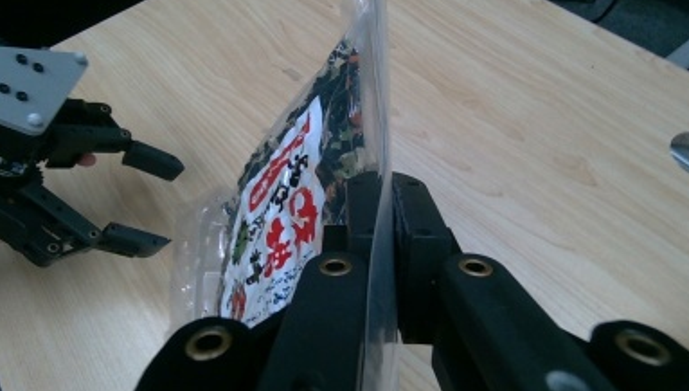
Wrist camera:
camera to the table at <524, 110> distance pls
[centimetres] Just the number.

35.1

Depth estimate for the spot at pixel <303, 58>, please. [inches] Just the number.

15.9

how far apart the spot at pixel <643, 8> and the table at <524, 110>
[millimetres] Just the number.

1378

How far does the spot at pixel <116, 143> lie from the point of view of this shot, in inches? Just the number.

11.0

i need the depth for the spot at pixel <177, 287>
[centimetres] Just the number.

29.3

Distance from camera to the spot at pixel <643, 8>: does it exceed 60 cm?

Yes.

